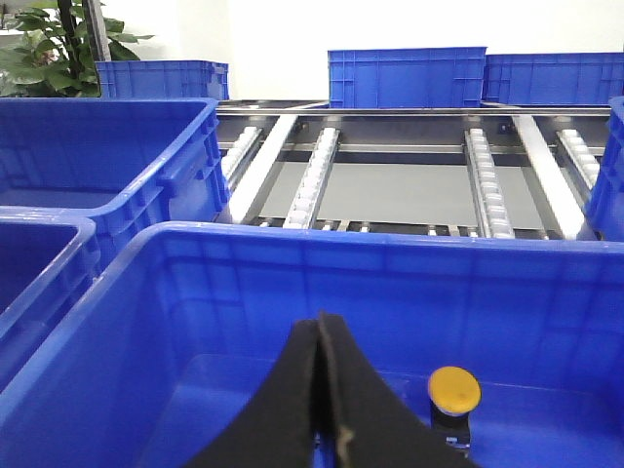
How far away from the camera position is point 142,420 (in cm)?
42.2

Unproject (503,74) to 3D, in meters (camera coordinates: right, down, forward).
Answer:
(0.665, -0.507, 1.655)

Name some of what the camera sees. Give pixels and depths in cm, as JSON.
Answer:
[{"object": "yellow button", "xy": [455, 389], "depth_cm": 36.8}]

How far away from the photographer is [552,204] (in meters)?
0.696

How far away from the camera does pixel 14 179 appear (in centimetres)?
84.5

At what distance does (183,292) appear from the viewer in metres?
0.462

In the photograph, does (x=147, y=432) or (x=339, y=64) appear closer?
(x=147, y=432)

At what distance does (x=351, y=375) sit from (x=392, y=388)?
40.5 centimetres

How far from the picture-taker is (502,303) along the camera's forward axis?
0.404 meters

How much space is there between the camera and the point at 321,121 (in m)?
1.063

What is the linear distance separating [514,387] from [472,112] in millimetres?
708

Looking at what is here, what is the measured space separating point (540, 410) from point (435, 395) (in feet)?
0.443

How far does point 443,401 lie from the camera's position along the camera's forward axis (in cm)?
36.3

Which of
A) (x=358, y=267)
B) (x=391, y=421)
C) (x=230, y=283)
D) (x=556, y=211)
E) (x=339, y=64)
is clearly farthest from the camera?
(x=339, y=64)

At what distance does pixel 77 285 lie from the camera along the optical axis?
41.5 centimetres

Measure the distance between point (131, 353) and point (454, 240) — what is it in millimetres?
279

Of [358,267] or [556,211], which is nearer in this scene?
[358,267]

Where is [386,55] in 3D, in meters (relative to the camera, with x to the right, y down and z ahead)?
(0.220, -0.477, 1.371)
